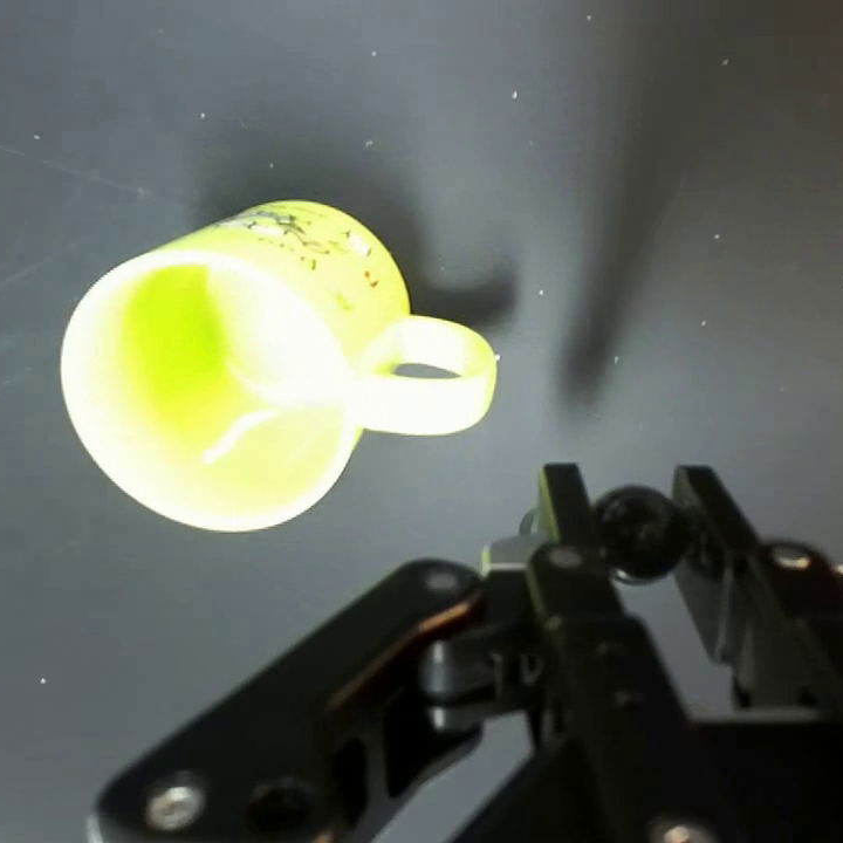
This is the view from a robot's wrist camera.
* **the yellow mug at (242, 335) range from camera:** 33 cm
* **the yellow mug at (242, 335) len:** 12 cm
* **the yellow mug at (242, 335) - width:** 8 cm
